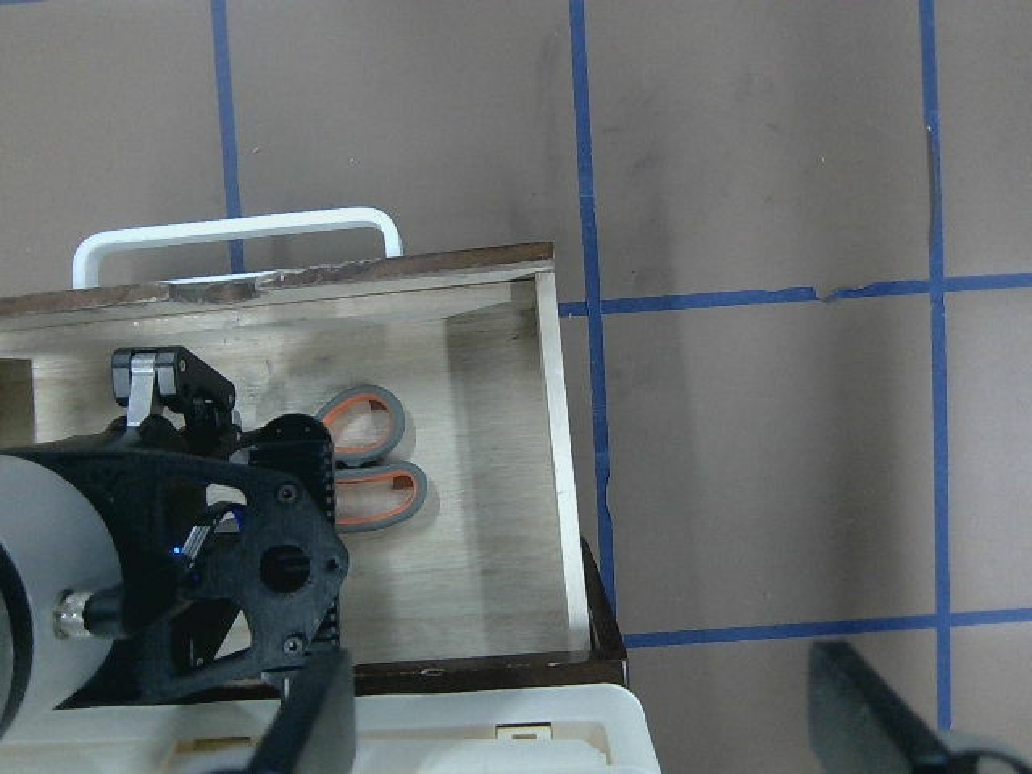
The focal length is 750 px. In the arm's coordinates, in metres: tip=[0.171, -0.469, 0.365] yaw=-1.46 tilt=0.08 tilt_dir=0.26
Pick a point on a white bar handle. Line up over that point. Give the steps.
White bar handle: at (105, 242)
Where the gripper would land: (551, 499)
Gap right in the picture ≈ -0.229 m
Gap up in the picture ≈ 0.134 m
Picture right, in the arm's axes = (cos(yaw), sin(yaw)) = (cos(-1.46), sin(-1.46)) = (0.111, -0.994)
Picture up, in the arm's axes = (-sin(yaw), cos(yaw)) = (0.994, 0.111)
Move = gap right · picture right + gap up · picture up = -0.229 · (0.111, -0.994) + 0.134 · (0.994, 0.111) = (0.108, 0.242) m
Goal = tip + move = (0.171, -0.469) + (0.108, 0.242) = (0.279, -0.227) m
Length of the move = √(0.108² + 0.242²) = 0.265 m
Lined up already (within 0.02 m)? 0.265 ≥ 0.02, so no
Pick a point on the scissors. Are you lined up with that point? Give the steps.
Scissors: at (363, 420)
Where the gripper would land: (551, 499)
Gap right in the picture ≈ -0.102 m
Gap up in the picture ≈ 0.039 m
Picture right, in the arm's axes = (cos(yaw), sin(yaw)) = (cos(-1.46), sin(-1.46)) = (0.111, -0.994)
Picture up, in the arm's axes = (-sin(yaw), cos(yaw)) = (0.994, 0.111)
Move = gap right · picture right + gap up · picture up = -0.102 · (0.111, -0.994) + 0.039 · (0.994, 0.111) = (0.027, 0.106) m
Goal = tip + move = (0.171, -0.469) + (0.027, 0.106) = (0.198, -0.363) m
Length of the move = √(0.027² + 0.106²) = 0.109 m
Lined up (within 0.02 m)? 0.109 ≥ 0.02, so no
